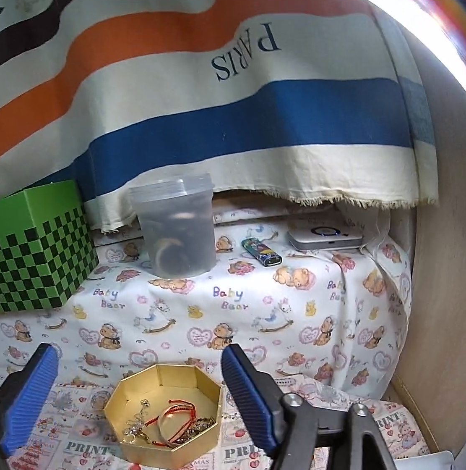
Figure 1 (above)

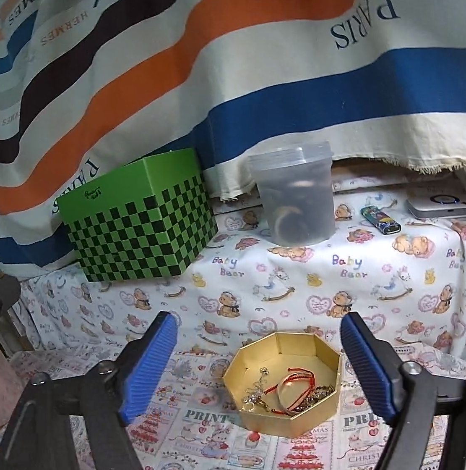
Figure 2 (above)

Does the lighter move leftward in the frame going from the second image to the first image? Yes
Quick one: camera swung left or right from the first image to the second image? Left
